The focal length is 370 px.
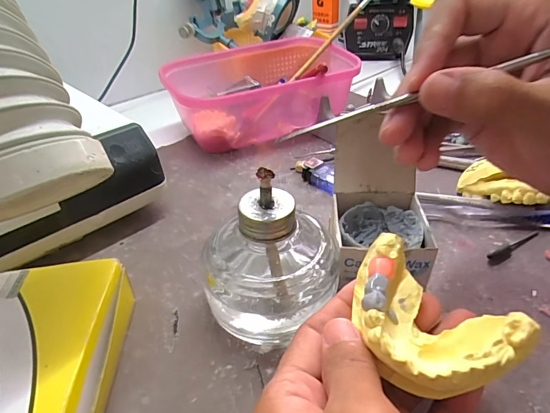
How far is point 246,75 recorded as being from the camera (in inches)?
16.85

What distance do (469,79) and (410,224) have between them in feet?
0.34

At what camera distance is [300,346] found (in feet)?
0.51

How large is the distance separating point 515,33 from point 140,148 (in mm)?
226

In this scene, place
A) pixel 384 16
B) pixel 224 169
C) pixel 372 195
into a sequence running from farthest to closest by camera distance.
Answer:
1. pixel 384 16
2. pixel 224 169
3. pixel 372 195

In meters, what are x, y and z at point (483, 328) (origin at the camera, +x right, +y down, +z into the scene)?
(0.081, 0.047, 0.146)

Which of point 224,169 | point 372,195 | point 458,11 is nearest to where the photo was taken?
point 458,11

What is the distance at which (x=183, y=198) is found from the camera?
31.0cm

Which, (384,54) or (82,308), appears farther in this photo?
(384,54)

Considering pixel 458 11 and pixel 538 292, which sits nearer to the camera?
pixel 458 11

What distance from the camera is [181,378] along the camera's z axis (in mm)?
185

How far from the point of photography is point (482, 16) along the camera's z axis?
163mm

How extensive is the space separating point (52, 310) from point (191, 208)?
133 mm

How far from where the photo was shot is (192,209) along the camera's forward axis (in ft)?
0.97

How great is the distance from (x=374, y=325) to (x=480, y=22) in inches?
5.43

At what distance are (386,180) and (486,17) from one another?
10.5cm

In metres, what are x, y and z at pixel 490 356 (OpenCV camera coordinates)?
(0.076, 0.053, 0.131)

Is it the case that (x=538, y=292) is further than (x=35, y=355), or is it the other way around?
(x=538, y=292)

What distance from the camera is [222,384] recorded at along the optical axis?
0.18 m

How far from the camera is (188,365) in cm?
19.1

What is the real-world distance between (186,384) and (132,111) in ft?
1.33

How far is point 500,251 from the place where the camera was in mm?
242

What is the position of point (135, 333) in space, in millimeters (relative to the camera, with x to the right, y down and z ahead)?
(-78, 71, 208)
